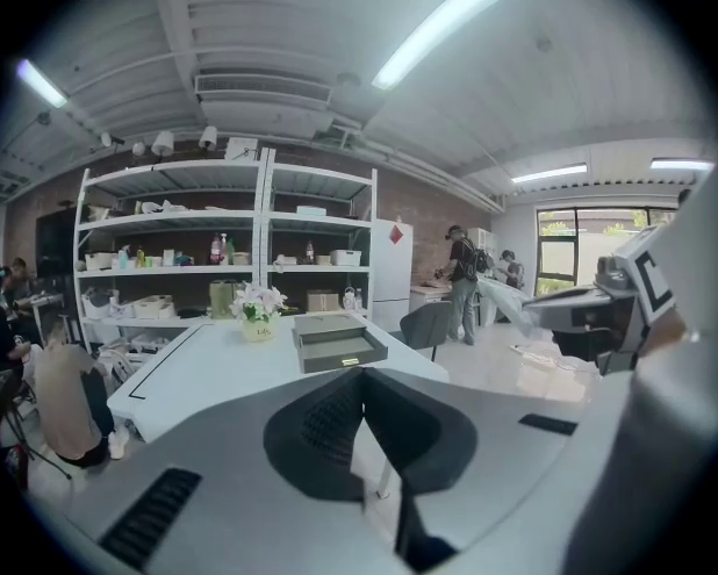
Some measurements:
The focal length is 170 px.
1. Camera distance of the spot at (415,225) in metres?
2.67 m
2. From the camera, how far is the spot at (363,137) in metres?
1.67 m
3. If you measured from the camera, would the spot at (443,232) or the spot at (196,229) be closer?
the spot at (196,229)
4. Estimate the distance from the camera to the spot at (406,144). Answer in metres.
2.16 m
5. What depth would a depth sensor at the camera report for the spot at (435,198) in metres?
2.81 m
